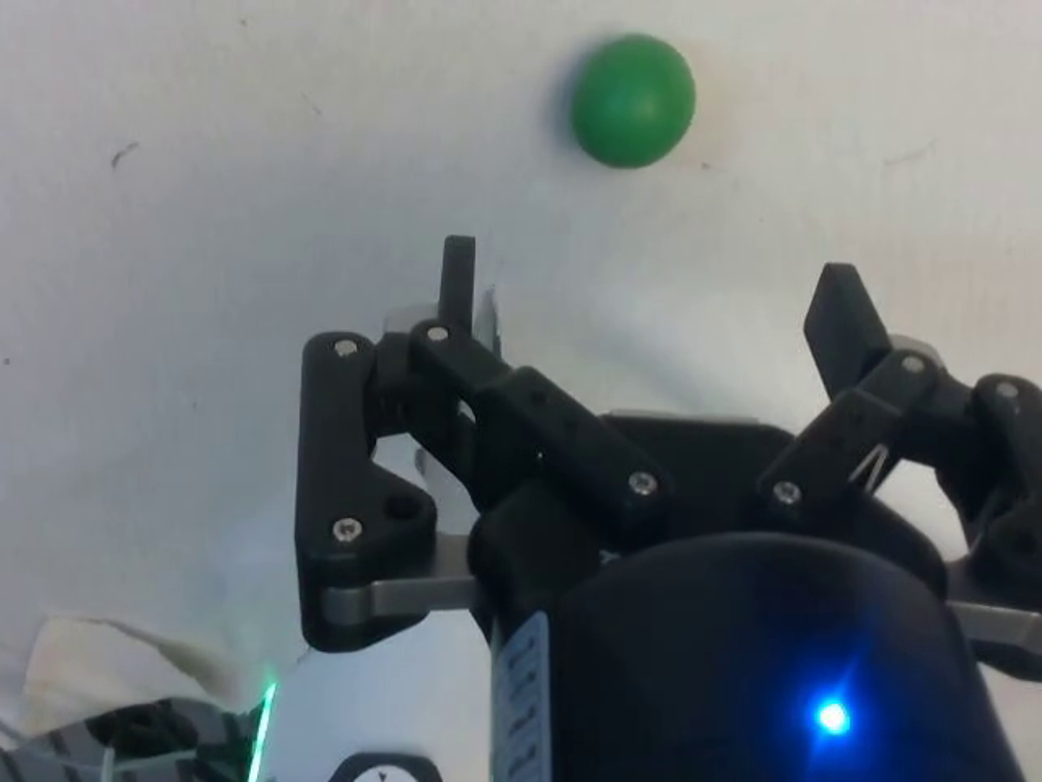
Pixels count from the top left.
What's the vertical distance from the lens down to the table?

355 millimetres

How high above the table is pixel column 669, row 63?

29 millimetres

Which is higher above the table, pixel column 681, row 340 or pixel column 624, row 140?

Pixel column 624, row 140

